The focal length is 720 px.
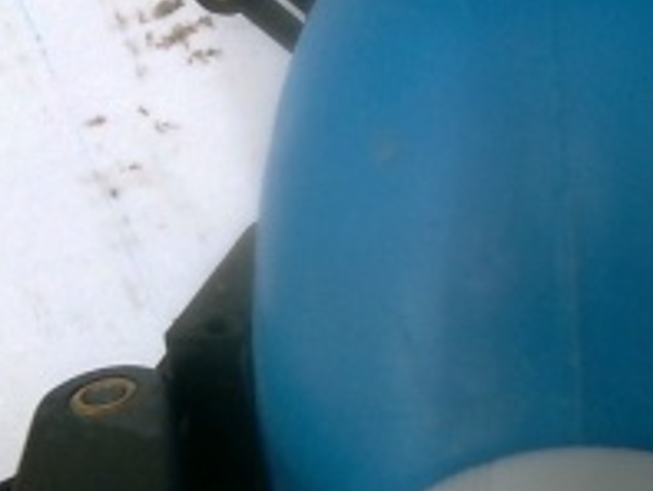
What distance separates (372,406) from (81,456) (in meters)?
0.03

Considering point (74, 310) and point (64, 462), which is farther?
point (74, 310)

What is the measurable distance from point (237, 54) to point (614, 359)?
256 millimetres

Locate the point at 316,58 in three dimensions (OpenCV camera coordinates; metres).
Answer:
(-0.001, -0.020, 0.078)

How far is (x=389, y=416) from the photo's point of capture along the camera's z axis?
2.61 inches

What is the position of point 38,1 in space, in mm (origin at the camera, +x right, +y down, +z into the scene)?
(-114, -98, 310)

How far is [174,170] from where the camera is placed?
1.059 feet

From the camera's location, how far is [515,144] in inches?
2.52

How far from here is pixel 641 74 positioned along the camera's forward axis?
0.06m

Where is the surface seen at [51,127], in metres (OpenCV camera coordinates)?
(-0.116, -0.051, 0.332)

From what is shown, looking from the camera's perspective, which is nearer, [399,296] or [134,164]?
[399,296]

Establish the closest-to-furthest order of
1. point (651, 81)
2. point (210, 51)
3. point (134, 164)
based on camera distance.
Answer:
point (651, 81) < point (210, 51) < point (134, 164)

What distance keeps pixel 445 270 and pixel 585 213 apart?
14mm

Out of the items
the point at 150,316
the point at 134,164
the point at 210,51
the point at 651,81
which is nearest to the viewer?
the point at 651,81

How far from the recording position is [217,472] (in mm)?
85

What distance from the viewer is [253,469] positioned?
8.4 centimetres

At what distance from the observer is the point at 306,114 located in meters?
0.08

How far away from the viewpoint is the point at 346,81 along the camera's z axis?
74mm

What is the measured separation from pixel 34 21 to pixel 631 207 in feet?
1.00

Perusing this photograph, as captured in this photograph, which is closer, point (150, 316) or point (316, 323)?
point (316, 323)

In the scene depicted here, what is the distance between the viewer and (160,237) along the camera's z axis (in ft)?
1.11

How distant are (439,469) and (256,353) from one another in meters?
0.03

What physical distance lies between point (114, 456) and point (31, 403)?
0.36 m
